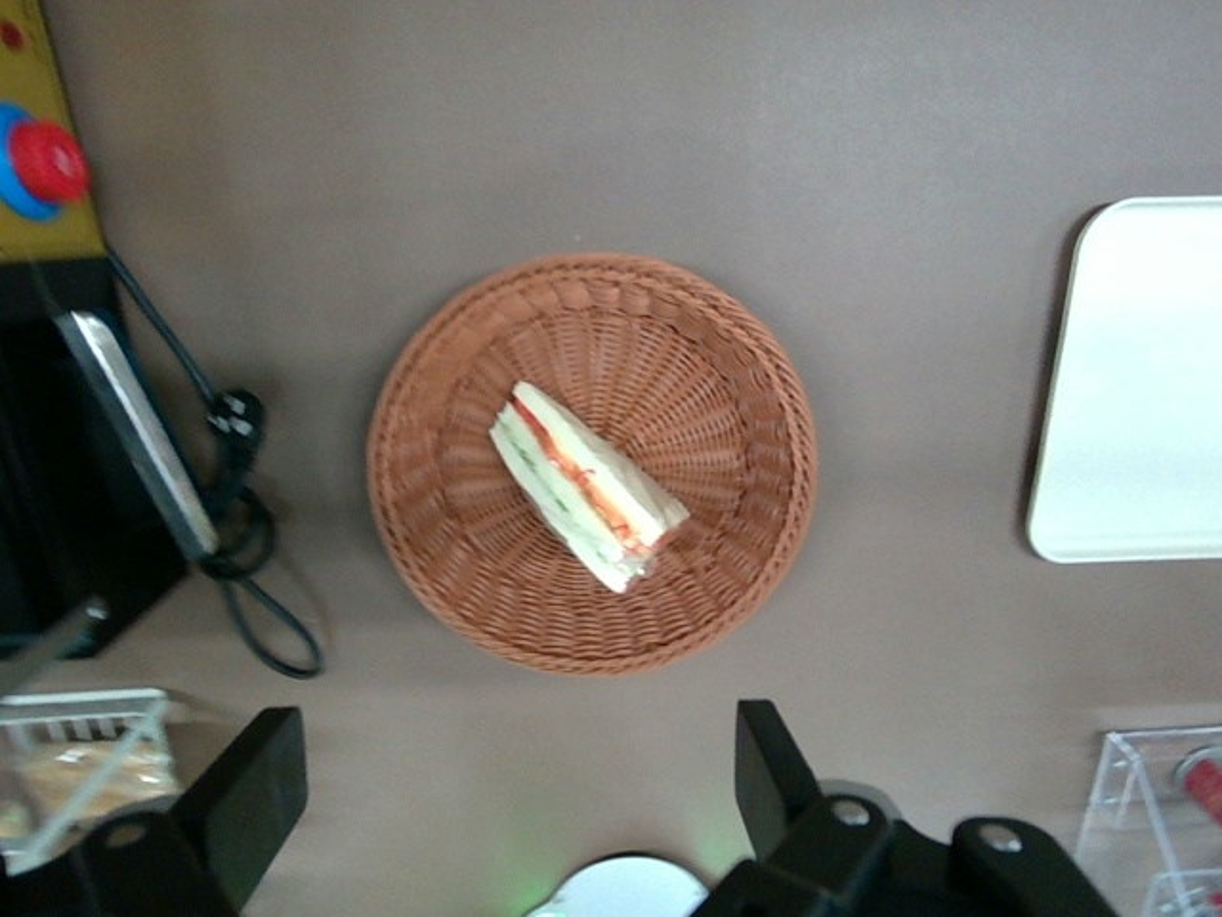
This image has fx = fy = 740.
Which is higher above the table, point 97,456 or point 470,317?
Point 97,456.
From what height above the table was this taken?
Around 51.3cm.
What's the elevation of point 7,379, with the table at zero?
Around 12.9cm.
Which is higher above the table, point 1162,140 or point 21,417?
Point 21,417.
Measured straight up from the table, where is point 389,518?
Around 5.2cm.
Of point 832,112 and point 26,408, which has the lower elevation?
Point 832,112.
